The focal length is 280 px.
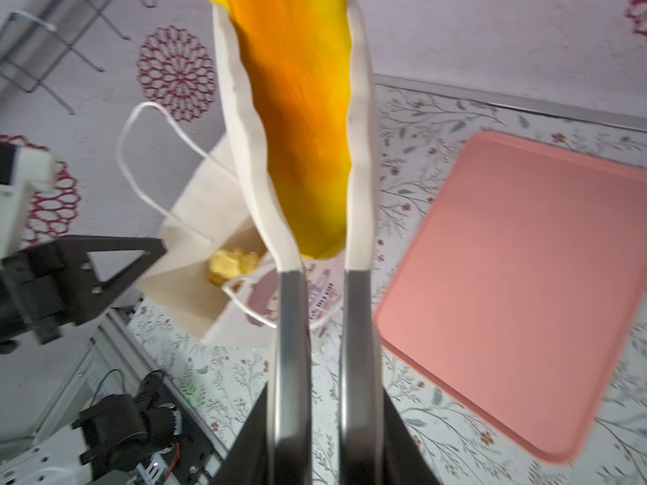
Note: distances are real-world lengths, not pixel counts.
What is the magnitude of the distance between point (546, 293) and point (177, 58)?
2.508 feet

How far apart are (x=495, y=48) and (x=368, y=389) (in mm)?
592

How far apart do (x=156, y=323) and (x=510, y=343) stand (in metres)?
0.645

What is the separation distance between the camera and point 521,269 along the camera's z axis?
39.8 cm

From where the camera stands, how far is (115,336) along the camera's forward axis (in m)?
0.635

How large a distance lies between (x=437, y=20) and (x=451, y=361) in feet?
1.708

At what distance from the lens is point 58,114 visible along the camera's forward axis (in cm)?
46.9

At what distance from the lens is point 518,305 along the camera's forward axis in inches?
15.20

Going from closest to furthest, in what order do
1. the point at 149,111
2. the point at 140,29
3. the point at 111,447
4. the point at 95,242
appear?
the point at 95,242, the point at 111,447, the point at 140,29, the point at 149,111

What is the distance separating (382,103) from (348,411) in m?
0.616

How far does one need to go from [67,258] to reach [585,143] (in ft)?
2.155

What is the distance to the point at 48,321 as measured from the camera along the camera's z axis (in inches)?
8.26

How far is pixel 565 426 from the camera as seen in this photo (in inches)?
13.16

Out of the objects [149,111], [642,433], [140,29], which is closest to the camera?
[642,433]

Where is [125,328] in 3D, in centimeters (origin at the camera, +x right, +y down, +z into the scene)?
(-43.9, 17.7, 63.3)

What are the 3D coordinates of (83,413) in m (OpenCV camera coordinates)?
(-0.326, 0.218, 0.392)

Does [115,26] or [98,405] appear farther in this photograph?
[115,26]

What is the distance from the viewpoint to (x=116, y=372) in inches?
23.66

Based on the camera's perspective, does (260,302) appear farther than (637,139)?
No

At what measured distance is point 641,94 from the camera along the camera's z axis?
410 millimetres

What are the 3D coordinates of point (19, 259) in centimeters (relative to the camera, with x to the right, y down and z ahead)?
(-21.4, 1.1, 20.0)

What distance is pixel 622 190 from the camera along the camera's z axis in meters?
0.386

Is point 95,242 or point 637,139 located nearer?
point 95,242
